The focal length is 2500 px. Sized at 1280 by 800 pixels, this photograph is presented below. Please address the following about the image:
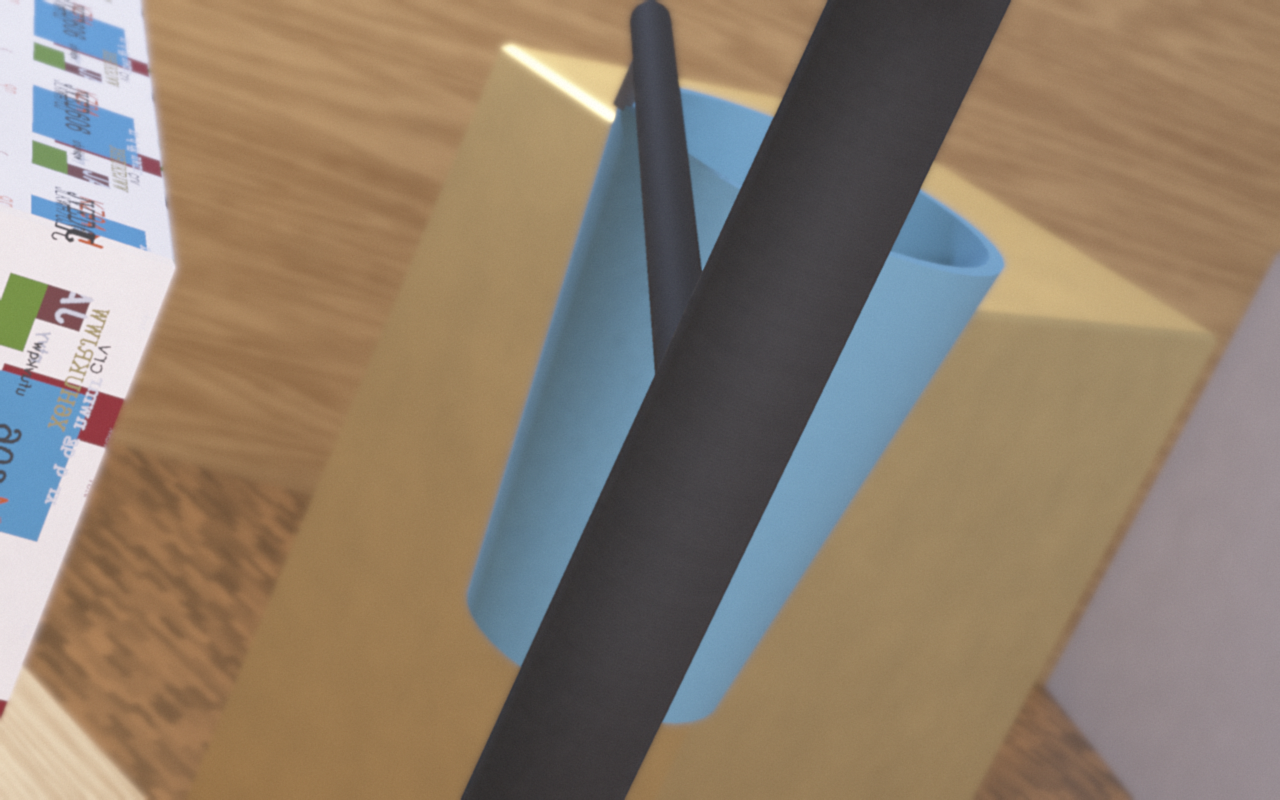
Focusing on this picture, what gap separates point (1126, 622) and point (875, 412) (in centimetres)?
350.3

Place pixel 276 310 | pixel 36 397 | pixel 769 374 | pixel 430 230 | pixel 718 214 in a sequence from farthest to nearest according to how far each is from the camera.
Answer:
pixel 276 310
pixel 430 230
pixel 718 214
pixel 36 397
pixel 769 374

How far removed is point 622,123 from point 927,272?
5.7 centimetres

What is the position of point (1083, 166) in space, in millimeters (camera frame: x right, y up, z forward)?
(634, 334, 3580)

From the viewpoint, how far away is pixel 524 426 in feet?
1.437

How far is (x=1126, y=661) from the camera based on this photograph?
380.8 cm

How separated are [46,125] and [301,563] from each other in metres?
1.304

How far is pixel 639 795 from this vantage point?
148.9 centimetres

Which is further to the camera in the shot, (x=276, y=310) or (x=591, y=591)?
(x=276, y=310)

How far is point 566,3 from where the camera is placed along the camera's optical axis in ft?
10.676

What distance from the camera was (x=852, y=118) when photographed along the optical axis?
0.263 meters

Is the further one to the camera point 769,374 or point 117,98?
point 117,98

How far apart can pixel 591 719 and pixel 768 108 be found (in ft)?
4.844

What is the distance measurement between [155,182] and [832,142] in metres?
0.161

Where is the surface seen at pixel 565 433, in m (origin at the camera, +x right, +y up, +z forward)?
(-0.013, -0.006, 0.425)

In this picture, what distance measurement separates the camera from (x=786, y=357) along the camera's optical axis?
0.271 meters

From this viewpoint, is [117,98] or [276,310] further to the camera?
[276,310]

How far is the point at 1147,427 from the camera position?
5.483 ft

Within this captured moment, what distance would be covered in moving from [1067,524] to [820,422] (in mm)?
1280

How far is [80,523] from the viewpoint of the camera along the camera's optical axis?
121.68 inches

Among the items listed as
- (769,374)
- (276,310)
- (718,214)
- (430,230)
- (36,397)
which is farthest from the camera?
(276,310)

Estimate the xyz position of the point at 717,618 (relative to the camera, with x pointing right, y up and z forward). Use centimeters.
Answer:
(1.3, -3.8, 43.0)

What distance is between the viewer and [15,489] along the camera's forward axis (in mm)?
373
